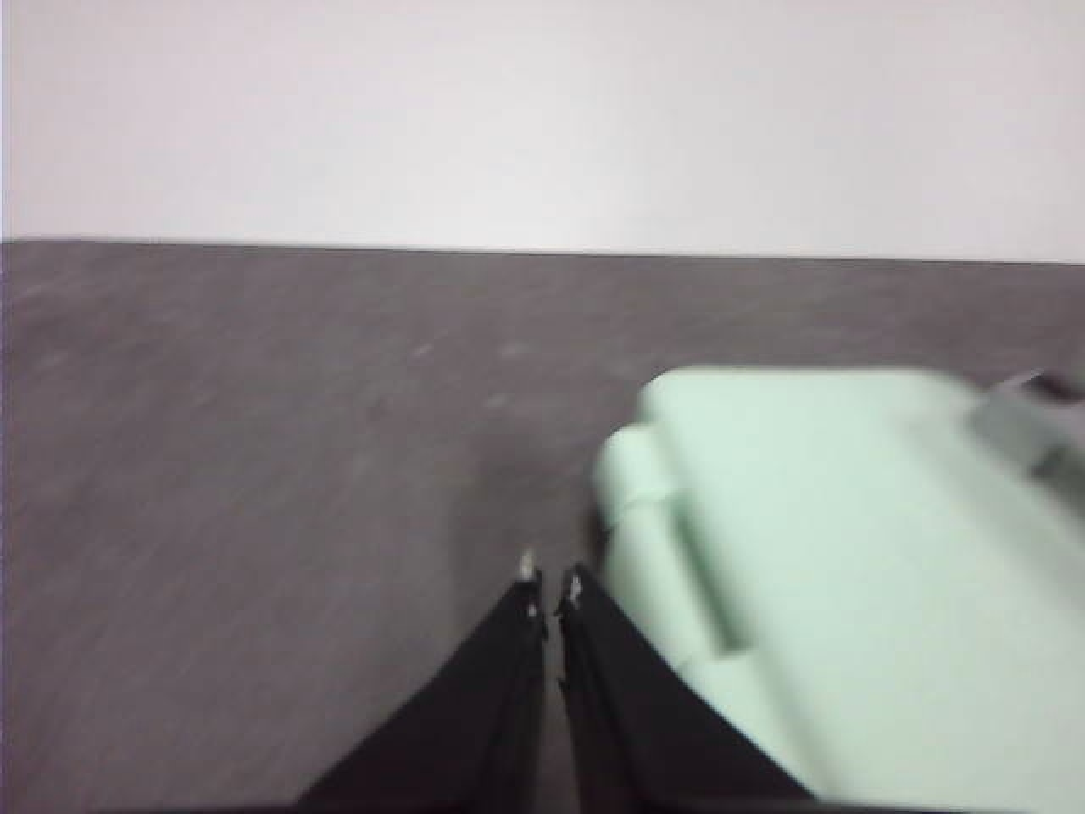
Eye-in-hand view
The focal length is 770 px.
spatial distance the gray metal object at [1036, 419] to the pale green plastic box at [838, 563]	10.1 centimeters.
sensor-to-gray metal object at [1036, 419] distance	29.1 centimeters.
